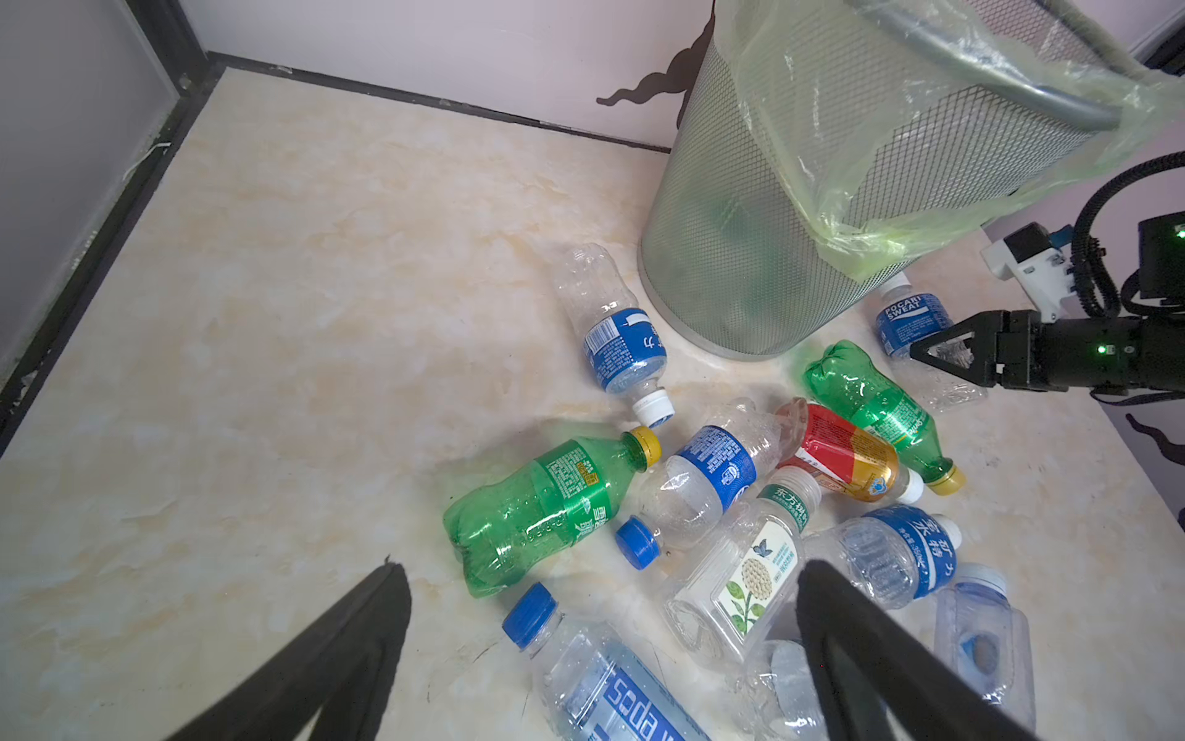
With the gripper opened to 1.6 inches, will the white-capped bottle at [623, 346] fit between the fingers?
nope
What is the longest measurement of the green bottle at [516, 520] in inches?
6.2 inches
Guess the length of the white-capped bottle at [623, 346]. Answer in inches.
6.6 inches
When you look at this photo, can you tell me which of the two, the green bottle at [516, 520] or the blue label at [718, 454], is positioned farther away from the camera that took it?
the blue label
